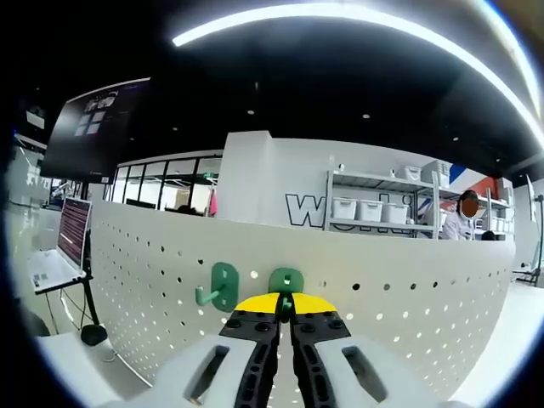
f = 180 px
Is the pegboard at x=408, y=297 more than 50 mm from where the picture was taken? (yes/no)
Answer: Yes
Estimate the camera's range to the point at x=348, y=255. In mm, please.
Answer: Approximately 119 mm
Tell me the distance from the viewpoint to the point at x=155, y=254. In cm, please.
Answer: Approximately 14.9 cm
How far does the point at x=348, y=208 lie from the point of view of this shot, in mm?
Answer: Approximately 1941 mm
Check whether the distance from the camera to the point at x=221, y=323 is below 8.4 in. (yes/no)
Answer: Yes
